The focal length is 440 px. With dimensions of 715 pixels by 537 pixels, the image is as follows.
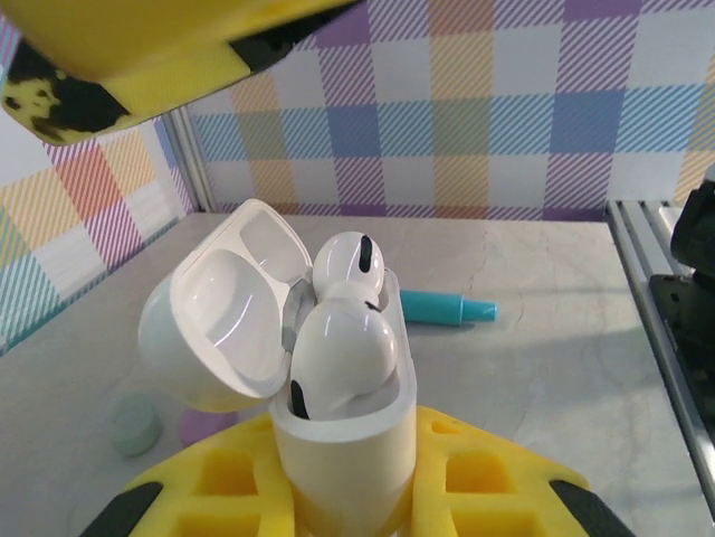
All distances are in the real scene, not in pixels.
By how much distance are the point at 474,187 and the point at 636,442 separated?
0.478 metres

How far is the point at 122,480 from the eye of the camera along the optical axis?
36.0 centimetres

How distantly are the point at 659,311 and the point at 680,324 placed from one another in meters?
0.029

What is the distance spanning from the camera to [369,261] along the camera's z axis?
0.082 meters

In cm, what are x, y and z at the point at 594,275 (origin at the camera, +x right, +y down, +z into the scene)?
(28.8, 0.7, 51.5)

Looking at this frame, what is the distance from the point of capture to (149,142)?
779 millimetres

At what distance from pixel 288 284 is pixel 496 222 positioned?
0.623 m

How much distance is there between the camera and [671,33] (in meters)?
0.544

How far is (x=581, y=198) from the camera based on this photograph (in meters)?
0.681

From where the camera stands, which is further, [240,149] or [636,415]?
[240,149]

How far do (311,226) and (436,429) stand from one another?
65.7 centimetres

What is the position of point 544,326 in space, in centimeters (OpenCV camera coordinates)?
(20.1, 5.8, 45.4)

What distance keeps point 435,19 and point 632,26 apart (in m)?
0.251

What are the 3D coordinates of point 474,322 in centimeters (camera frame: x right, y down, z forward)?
(13.2, 5.7, 47.0)

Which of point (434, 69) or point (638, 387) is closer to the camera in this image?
point (638, 387)

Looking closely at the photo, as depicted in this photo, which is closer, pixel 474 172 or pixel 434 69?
pixel 434 69

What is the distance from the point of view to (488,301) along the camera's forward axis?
0.461 m

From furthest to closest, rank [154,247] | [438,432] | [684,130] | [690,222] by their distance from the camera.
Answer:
[154,247] → [684,130] → [690,222] → [438,432]

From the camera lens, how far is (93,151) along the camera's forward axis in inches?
26.43

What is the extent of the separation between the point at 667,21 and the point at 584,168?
0.198 metres

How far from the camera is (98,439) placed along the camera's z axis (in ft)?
1.311

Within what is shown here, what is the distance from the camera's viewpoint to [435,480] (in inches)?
2.40

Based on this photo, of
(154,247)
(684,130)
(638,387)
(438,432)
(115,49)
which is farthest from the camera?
(154,247)
